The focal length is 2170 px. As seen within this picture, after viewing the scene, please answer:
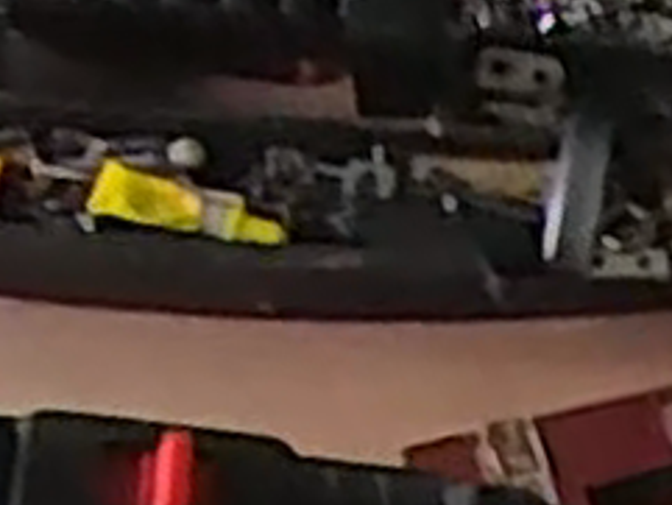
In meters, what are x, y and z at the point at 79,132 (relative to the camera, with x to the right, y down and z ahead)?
(-0.079, -0.037, 0.675)

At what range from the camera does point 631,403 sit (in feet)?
1.99

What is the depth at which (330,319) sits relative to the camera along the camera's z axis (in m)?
0.66

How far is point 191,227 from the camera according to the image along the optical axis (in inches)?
25.43

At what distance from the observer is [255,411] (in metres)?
0.64

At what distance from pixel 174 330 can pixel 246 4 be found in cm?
10.0

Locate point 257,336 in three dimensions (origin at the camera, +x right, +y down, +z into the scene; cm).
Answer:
(-2.3, 2.5, 65.5)

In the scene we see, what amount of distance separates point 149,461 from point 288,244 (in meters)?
0.30

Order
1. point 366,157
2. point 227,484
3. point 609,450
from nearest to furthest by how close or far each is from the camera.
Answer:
point 227,484 → point 609,450 → point 366,157

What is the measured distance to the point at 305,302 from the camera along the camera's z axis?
2.129 ft

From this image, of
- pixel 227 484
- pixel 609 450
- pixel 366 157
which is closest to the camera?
pixel 227 484

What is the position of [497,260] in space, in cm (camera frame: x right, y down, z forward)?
(4.8, 0.3, 64.0)

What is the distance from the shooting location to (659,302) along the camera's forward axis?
2.157 ft

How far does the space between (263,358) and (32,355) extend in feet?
0.23

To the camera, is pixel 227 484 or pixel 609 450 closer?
pixel 227 484

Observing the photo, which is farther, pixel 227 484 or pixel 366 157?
pixel 366 157

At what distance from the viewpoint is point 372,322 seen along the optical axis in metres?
0.66

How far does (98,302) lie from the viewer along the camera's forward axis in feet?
2.15

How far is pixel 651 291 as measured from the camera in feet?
2.16

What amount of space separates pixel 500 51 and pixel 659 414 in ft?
0.48

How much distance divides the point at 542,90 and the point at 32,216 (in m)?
0.17

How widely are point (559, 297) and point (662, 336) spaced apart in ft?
0.11
